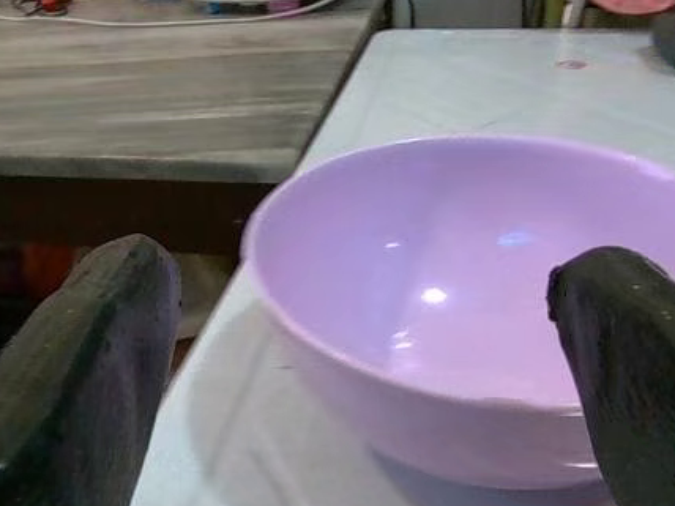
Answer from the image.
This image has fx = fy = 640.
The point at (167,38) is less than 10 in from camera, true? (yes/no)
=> no
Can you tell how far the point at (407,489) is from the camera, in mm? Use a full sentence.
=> From where the picture was taken, the point at (407,489) is about 184 mm away.
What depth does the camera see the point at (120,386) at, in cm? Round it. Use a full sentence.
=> The distance from the camera to the point at (120,386) is 7 cm.
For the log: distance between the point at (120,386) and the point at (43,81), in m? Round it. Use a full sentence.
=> The vector from the point at (120,386) to the point at (43,81) has a length of 0.55 m.
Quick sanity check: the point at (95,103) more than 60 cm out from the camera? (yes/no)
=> no
